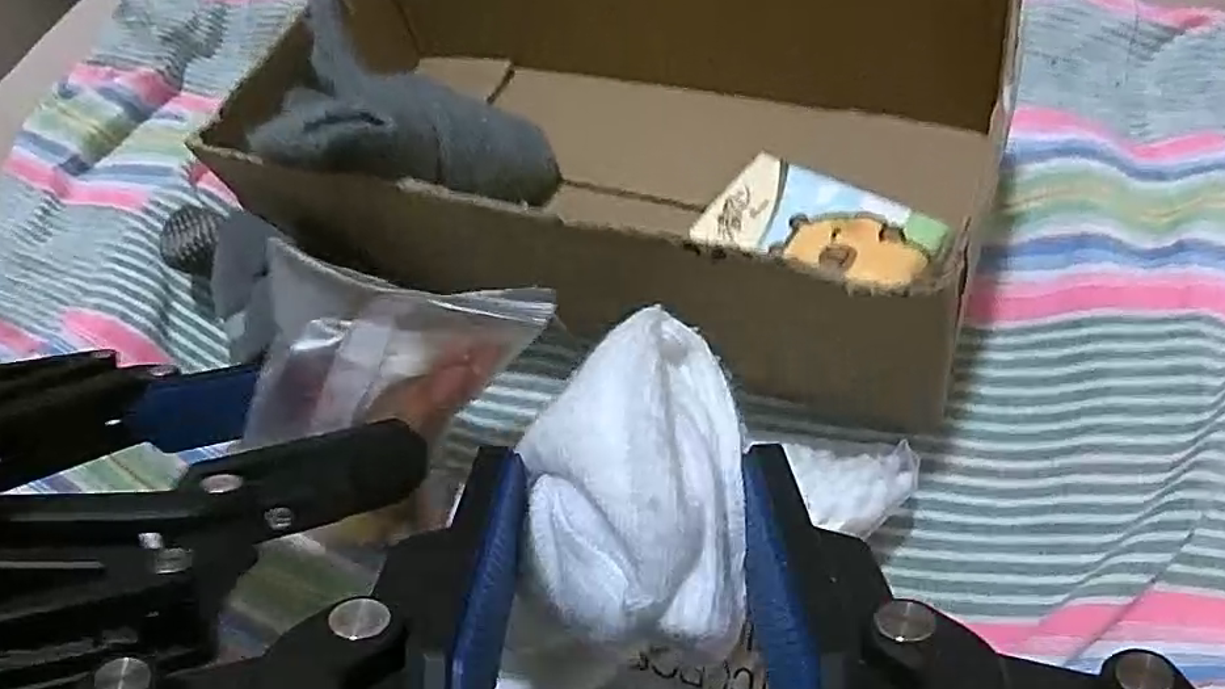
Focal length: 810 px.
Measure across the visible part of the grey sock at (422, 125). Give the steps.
True span ≈ 9.2 cm
Edges: (313, 75), (556, 187)
Span in pixels = √((556 − 313)² + (187 − 75)²) = 268 px
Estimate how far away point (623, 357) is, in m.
0.117
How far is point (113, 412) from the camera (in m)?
0.168
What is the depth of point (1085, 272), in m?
0.204
